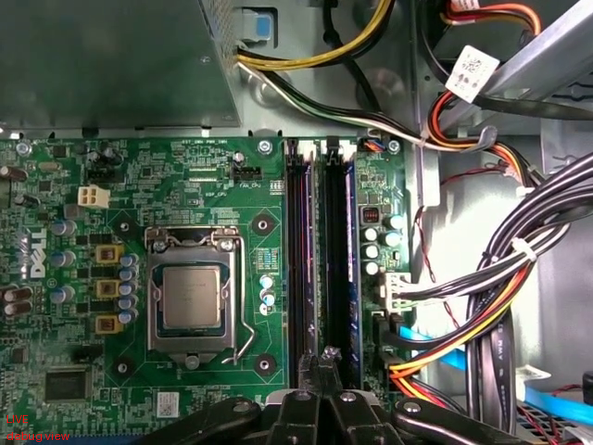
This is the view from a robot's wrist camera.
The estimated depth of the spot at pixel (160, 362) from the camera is 7.7 in.
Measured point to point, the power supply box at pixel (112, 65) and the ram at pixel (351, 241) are 5.1 in apart.
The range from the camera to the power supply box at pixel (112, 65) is 5.6 in.
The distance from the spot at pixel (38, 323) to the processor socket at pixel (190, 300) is 3.3 in.
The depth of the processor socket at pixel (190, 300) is 7.6 in.
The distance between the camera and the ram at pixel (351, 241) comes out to 7.2 in.
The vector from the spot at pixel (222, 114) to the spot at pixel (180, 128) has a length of 1.2 in.
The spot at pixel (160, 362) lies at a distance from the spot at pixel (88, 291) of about 2.1 in.
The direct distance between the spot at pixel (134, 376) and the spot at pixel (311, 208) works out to 5.1 in.
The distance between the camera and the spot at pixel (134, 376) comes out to 7.6 in.
